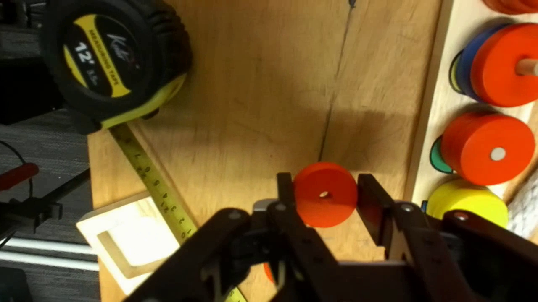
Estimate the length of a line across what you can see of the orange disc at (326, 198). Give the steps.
Actual size ≈ 3.6 cm
Opposite edges: (321, 162), (331, 227)
Size in the image = √((331 - 321)² + (227 - 162)²) = 66 px
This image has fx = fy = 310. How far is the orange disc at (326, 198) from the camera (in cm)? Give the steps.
Distance from the camera = focal length × actual size / size in the image = 310 × 3.6 / 66 = 16.9 cm
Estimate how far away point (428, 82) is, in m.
0.169
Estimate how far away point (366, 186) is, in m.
0.155
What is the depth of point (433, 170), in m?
0.181
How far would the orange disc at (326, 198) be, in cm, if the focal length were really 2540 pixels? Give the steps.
Distance from the camera = focal length × actual size / size in the image = 2540 × 3.6 / 66 = 138.5 cm
